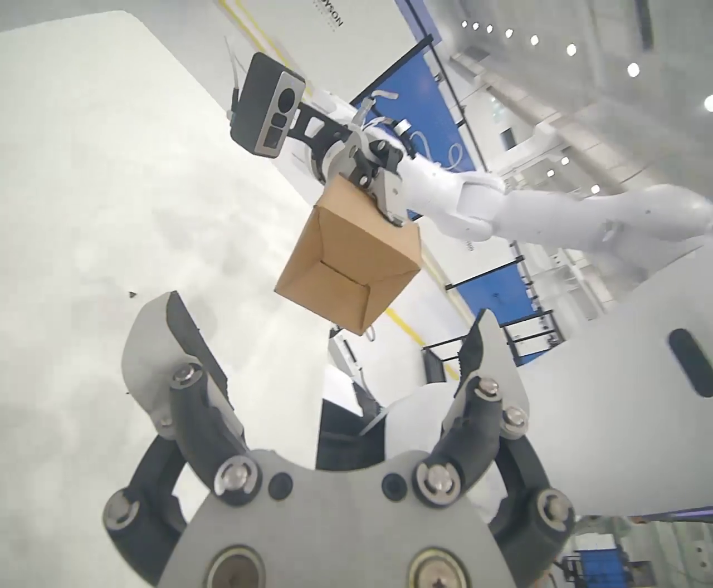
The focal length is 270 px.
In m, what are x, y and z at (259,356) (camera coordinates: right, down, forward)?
(-0.117, 0.083, 0.381)

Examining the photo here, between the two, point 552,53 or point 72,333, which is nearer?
point 72,333

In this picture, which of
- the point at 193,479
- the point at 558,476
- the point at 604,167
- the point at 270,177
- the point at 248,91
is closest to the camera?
the point at 248,91

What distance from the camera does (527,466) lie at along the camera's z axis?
0.068 m

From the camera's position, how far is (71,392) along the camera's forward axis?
0.206 metres

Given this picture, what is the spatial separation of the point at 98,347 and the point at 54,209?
144 mm

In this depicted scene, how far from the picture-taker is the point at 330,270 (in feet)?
0.652

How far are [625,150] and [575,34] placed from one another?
2.211m

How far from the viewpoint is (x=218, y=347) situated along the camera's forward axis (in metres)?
0.332

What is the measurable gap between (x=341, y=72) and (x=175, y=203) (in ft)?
9.205

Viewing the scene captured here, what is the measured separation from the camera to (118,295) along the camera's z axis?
262mm

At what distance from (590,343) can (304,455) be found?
41.0cm

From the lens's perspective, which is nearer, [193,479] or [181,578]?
[181,578]

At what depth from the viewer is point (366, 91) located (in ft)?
8.008

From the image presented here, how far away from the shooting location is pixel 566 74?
15.403 ft

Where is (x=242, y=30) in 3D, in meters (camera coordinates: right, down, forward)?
(-0.814, -2.220, 2.046)

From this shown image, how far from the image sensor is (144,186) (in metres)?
0.325

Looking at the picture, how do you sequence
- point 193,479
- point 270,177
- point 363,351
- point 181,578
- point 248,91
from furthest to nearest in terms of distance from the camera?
point 363,351, point 270,177, point 193,479, point 248,91, point 181,578

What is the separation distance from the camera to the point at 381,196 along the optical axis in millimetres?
200

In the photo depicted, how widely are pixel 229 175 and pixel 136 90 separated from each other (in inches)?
6.57

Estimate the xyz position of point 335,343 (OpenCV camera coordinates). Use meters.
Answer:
(-0.030, 0.240, 1.448)

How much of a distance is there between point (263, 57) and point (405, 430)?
1.822 ft

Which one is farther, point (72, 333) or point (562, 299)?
point (562, 299)
